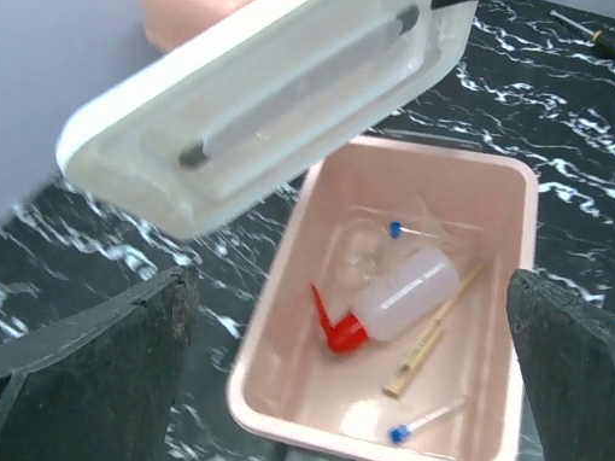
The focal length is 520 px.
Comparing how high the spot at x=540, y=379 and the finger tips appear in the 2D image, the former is lower.
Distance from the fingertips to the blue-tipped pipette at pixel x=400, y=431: 39.2cm.
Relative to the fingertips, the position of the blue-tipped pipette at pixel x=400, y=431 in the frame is lower.
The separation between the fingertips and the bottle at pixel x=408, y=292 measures 38.2cm.
